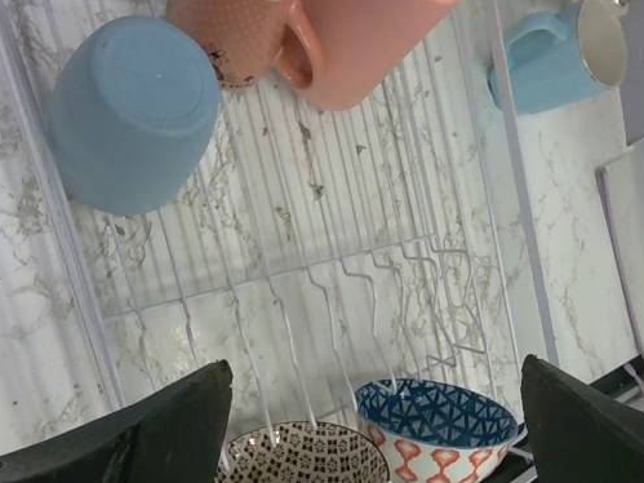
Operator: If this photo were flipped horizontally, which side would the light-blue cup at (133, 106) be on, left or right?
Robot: right
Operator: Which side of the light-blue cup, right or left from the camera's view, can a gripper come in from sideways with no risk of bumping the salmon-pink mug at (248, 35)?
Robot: left
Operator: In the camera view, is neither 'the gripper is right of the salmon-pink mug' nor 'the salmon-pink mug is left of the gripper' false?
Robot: yes
